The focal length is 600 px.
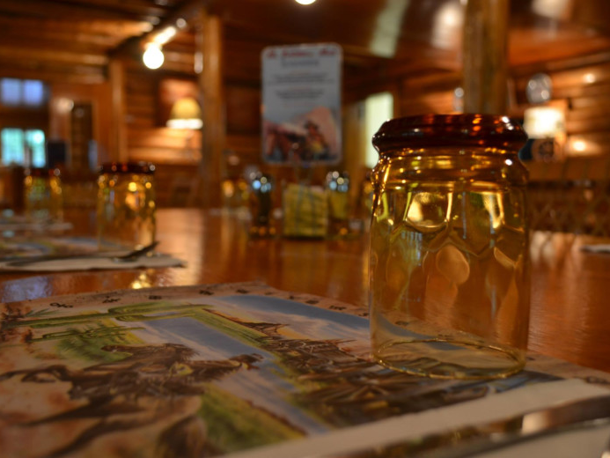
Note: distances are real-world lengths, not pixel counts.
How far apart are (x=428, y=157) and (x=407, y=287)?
9cm

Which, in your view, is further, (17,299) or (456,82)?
(456,82)

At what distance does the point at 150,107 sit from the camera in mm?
9916

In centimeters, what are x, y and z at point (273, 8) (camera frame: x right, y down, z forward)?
(-34, -236, 644)

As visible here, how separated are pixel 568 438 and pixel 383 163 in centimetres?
22

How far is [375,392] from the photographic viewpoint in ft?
1.05

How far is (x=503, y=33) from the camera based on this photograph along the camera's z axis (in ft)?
12.1

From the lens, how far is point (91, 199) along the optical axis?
13.8 ft

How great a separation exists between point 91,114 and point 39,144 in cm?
925

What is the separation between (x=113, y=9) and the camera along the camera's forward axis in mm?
6836

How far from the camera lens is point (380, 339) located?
0.40 meters

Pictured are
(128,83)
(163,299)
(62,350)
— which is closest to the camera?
(62,350)

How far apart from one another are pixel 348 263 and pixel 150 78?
9654 millimetres

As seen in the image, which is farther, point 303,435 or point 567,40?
point 567,40

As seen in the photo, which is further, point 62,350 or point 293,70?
point 293,70

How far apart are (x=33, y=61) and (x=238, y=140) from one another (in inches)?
138

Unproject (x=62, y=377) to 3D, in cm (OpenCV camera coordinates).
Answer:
(-13, 8, 33)

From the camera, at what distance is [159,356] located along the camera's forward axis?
379 mm

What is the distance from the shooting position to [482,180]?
0.39 meters

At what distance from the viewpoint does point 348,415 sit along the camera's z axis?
283mm

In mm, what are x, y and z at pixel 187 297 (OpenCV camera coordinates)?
(-117, 68, 595)

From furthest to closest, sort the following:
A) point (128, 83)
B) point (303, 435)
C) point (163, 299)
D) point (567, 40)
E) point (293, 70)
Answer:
1. point (128, 83)
2. point (567, 40)
3. point (293, 70)
4. point (163, 299)
5. point (303, 435)

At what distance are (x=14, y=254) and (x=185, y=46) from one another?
843 centimetres
